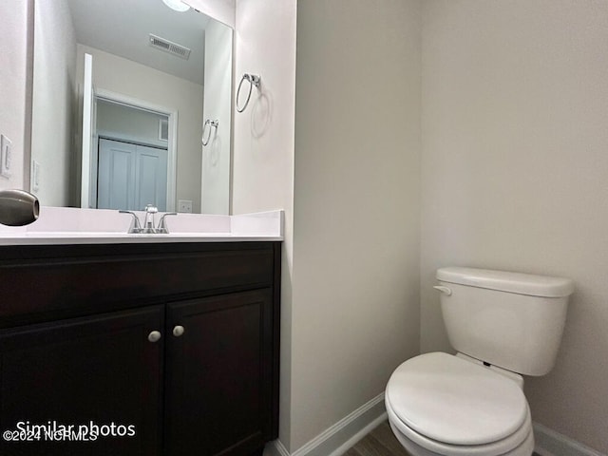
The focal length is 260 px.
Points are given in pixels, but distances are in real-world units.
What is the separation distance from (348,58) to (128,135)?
1051 mm

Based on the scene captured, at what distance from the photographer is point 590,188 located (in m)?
0.97

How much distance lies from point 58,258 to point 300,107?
862 mm

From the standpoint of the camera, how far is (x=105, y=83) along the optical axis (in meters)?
1.16

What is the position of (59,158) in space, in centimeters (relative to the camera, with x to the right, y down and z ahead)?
(-97, -28, 104)

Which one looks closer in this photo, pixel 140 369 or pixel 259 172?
pixel 140 369

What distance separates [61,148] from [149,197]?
351 millimetres

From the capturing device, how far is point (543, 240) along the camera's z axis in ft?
3.51

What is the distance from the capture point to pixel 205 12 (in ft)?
4.49

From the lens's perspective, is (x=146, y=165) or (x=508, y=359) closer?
(x=508, y=359)

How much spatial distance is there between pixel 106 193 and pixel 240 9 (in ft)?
3.89

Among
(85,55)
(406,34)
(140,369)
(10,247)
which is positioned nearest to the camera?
(10,247)

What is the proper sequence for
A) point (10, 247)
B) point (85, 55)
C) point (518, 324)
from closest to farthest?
point (10, 247)
point (518, 324)
point (85, 55)

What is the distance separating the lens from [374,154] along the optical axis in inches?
49.2

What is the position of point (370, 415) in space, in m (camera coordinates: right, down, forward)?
(0.31, 0.88, 1.22)

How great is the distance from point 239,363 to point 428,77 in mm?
1692

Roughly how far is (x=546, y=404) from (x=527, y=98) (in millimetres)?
1273

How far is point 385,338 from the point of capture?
1305mm

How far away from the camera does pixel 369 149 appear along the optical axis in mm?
1224

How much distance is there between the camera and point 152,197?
4.09ft

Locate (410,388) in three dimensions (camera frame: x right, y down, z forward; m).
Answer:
(0.34, 0.50, 0.82)

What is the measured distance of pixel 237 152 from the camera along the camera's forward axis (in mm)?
1382

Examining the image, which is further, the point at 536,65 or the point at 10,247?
the point at 536,65
